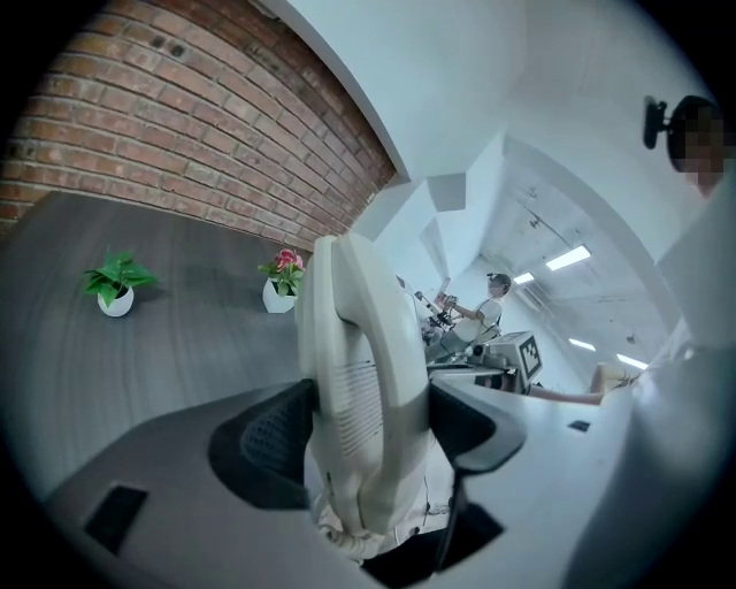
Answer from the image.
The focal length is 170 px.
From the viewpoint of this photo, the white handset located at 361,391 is 10.7 cm away.
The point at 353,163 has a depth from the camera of 69.9 cm.
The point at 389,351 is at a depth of 9.2 cm.
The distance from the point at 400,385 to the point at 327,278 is 7.8 cm.
